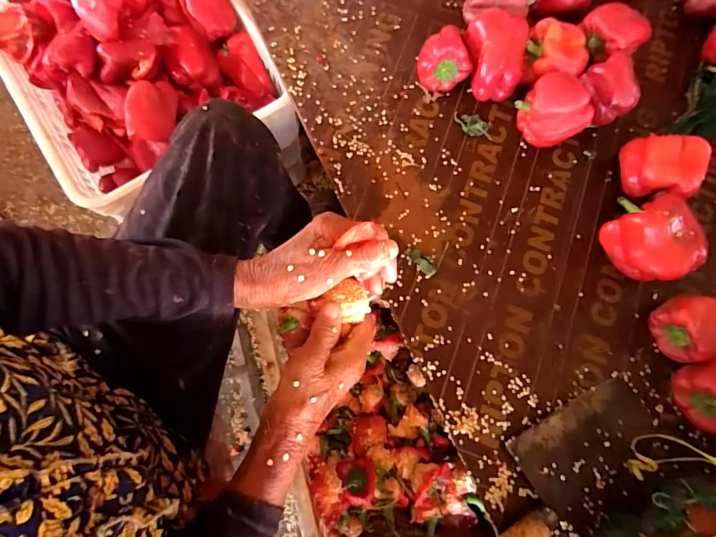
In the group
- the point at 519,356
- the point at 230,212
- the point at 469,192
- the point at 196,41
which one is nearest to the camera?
the point at 230,212

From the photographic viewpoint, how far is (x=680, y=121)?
1.652 ft

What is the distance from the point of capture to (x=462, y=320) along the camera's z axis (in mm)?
451

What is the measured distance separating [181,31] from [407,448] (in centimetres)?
64.6

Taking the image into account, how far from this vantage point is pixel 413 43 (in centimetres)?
52.7

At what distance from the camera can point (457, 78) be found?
498mm

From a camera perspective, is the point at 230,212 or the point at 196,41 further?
the point at 196,41

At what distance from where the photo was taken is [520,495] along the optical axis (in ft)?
1.313

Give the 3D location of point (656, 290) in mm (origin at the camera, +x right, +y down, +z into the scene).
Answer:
(356, 26, 464)

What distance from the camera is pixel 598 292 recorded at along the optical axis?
1.516 ft

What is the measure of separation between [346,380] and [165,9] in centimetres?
59.7

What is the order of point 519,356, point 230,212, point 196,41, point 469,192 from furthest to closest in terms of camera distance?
1. point 196,41
2. point 469,192
3. point 519,356
4. point 230,212

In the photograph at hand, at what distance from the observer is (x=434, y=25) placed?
0.540 meters

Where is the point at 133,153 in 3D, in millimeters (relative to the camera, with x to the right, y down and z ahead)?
(-328, -167, 561)

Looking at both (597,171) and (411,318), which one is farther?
(597,171)

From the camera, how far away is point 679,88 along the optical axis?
52.7 cm

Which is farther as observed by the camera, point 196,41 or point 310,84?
point 196,41

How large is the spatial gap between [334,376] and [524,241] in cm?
31.3

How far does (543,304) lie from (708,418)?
192mm

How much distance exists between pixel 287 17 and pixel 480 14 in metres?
0.256

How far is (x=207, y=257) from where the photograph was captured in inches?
11.31

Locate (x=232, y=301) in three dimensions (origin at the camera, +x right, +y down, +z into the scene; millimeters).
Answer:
(-93, 25, 284)

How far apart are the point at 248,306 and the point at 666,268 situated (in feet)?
1.407
